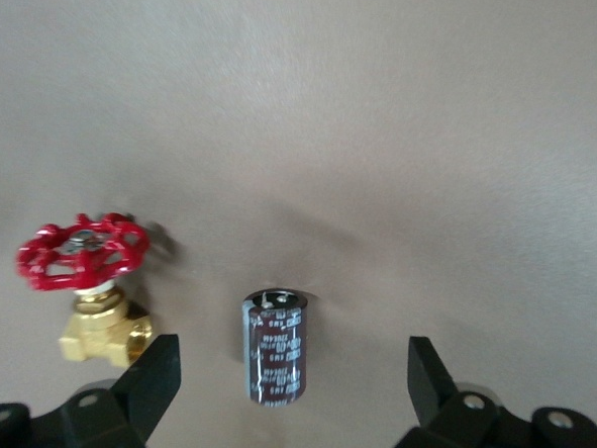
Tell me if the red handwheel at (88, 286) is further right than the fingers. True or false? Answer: false
